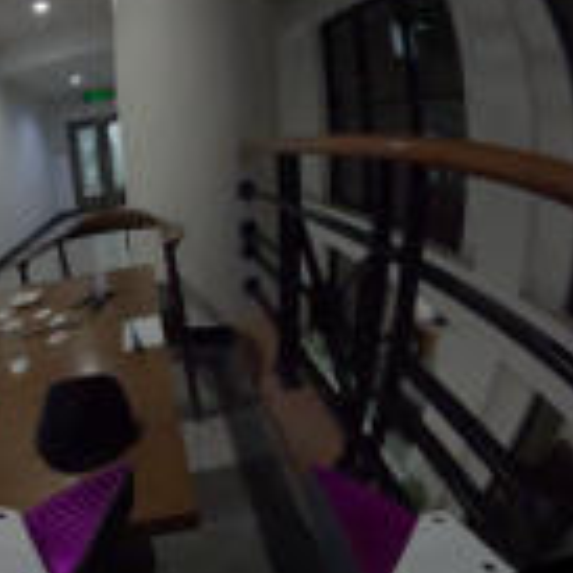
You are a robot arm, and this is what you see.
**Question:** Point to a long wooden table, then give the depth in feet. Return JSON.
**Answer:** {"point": [10, 382], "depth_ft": 1.3}

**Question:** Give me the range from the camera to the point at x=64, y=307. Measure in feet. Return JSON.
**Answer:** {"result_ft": 2.1}

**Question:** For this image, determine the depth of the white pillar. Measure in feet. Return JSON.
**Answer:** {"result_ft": 4.4}

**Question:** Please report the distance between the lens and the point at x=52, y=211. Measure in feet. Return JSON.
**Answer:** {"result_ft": 18.0}

